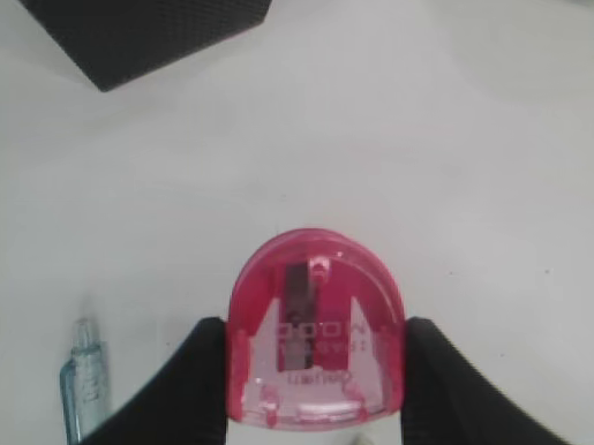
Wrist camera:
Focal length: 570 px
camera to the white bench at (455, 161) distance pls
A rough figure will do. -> Its depth is about 10 in.
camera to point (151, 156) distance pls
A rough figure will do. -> Its depth is about 9 in.
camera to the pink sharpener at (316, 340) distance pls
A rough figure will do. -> Its depth is about 5 in.
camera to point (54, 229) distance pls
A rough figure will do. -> Its depth is about 9 in.
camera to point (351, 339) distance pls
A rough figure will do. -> Its depth is about 5 in.
